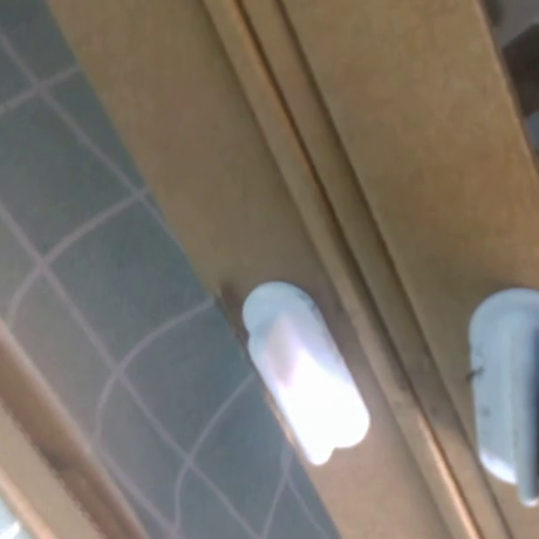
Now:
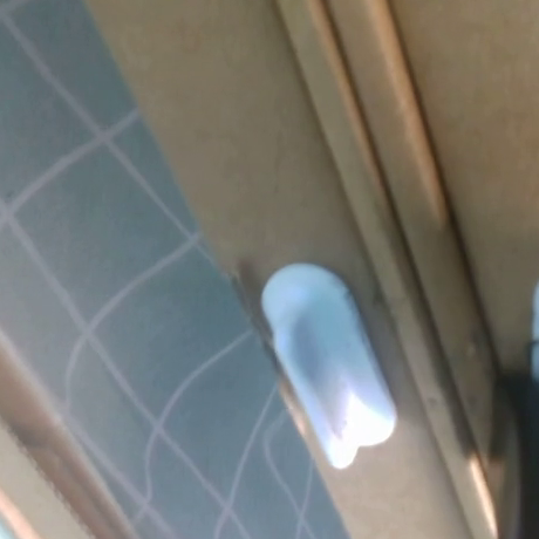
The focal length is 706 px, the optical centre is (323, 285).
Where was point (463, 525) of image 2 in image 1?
[431, 500]
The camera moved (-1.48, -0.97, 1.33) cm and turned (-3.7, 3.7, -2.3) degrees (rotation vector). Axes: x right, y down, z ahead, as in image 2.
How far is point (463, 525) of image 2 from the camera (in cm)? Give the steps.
Match in image 1: (431, 500)
Lens distortion: small
Corrected for the turn = (431, 500) rotated by (3.7, -3.7, 2.3) degrees = (376, 453)
Parallax in x = 376 - 463 = -87 px
Pixels from centre = 376 - 323 = 53 px
Depth = (focal length * move right - pixels from centre * move ahead) / parallax = (706 * (-1.48) - 53 * 1.33) / (-87) = (-1044.88 - 70.49) / (-87) = -1115.37 / (-87) = 12.8 cm
